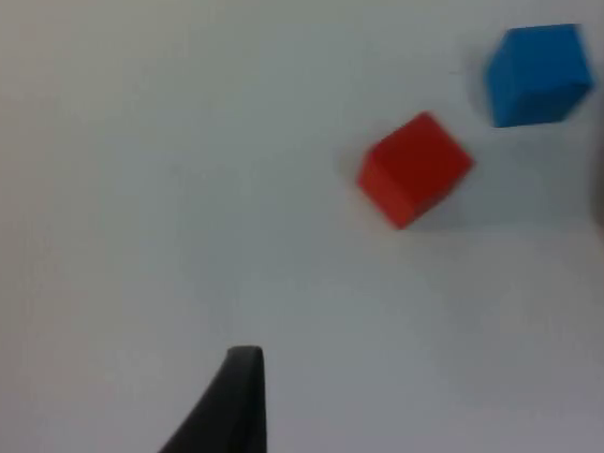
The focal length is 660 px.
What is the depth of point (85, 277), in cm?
42.3
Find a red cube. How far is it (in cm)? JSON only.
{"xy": [415, 170], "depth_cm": 40.2}
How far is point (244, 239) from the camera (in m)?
0.435
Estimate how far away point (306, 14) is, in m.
0.505
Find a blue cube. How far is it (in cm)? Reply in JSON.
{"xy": [539, 73], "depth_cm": 42.6}
